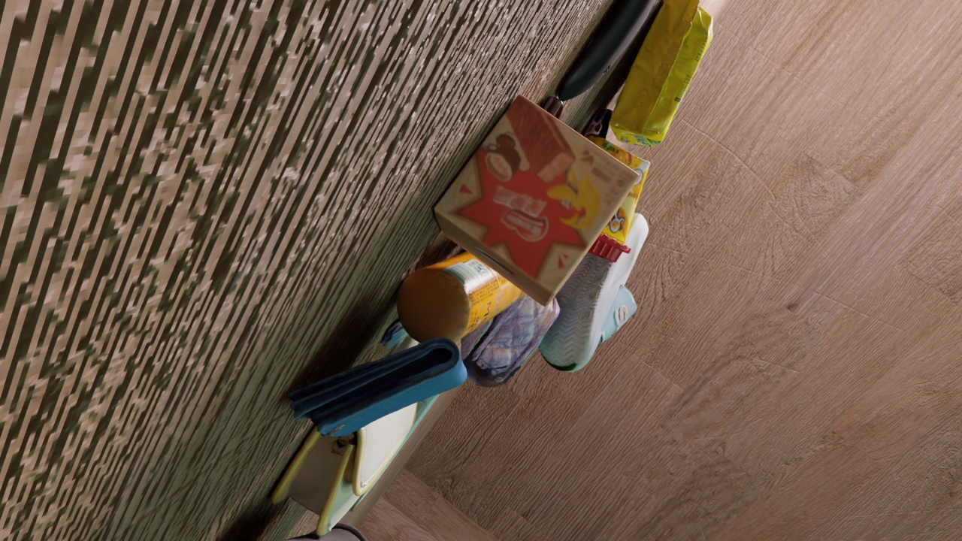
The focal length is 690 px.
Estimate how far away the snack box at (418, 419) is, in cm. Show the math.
Edge pixels: (431, 397), (350, 511)
Real size ~ 16.9 cm
Size in pixels = sqrt((431 - 350)**2 + (511 - 397)**2) = 140 px
Depth = focal length * real size / size in pixels = 690 * 16.9 / 140 = 83.3 cm
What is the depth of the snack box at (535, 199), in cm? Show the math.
Edge pixels: (576, 130), (482, 262)
Real size ~ 10.7 cm
Size in pixels = sqrt((576 - 482)**2 + (262 - 130)**2) = 162 px
Depth = focal length * real size / size in pixels = 690 * 10.7 / 162 = 45.6 cm
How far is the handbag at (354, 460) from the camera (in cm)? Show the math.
Edge pixels: (417, 401), (314, 532)
Real size ~ 14.8 cm
Size in pixels = sqrt((417 - 314)**2 + (532 - 401)**2) = 167 px
Depth = focal length * real size / size in pixels = 690 * 14.8 / 167 = 61.1 cm
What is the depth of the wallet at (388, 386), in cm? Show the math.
Edge pixels: (294, 416), (459, 351)
Real size ~ 11.9 cm
Size in pixels = sqrt((459 - 294)**2 + (416 - 351)**2) = 177 px
Depth = focal length * real size / size in pixels = 690 * 11.9 / 177 = 46.4 cm
